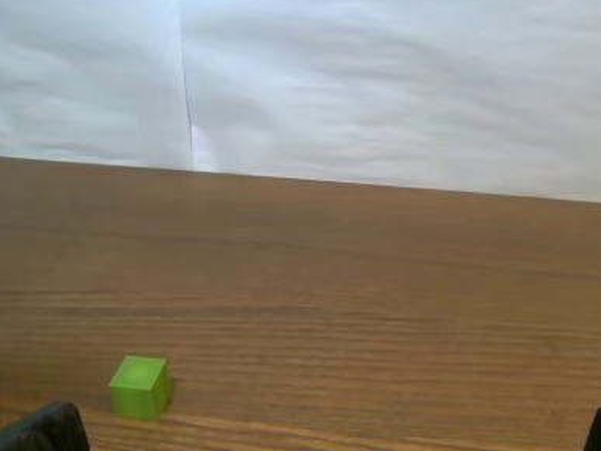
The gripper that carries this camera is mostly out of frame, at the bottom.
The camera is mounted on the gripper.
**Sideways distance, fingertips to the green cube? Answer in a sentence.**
The lateral move that lines the hand up with the green cube is 117 mm to the left.

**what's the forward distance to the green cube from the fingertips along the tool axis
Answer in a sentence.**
Measured along the approach axis, the fingertips are short of the green cube by 159 mm.

